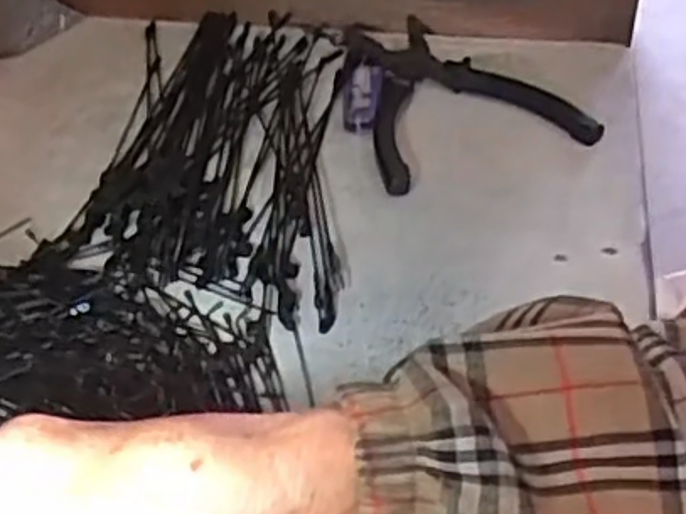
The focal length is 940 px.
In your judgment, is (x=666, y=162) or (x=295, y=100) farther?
(x=666, y=162)

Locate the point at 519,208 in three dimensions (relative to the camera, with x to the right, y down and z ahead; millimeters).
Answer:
(91, -25, 493)

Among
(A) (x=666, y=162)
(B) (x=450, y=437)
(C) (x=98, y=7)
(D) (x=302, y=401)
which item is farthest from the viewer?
(A) (x=666, y=162)

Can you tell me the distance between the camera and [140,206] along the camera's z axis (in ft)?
1.588

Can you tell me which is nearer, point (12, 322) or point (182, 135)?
point (12, 322)

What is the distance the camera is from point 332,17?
2.113 ft

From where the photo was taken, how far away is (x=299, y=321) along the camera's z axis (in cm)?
42.4

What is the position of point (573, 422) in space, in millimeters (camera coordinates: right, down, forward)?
(63, 45, 261)

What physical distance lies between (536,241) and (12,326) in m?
0.250

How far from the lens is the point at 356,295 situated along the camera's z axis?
437 millimetres

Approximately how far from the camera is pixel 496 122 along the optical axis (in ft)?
1.814

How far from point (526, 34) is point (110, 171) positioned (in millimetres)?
293

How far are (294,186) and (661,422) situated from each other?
271mm

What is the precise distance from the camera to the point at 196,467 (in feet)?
0.783

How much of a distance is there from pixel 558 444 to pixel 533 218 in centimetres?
23.4

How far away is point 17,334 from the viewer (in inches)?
15.97

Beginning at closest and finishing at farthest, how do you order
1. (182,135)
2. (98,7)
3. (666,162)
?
1. (182,135)
2. (98,7)
3. (666,162)

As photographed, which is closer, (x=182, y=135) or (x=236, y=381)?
(x=236, y=381)

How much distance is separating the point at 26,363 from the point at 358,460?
199 mm

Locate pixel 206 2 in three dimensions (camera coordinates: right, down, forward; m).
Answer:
(-0.094, -0.176, 0.649)

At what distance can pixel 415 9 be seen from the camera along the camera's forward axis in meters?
0.632

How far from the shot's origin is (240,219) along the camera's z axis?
479 millimetres

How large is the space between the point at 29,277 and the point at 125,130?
143 mm
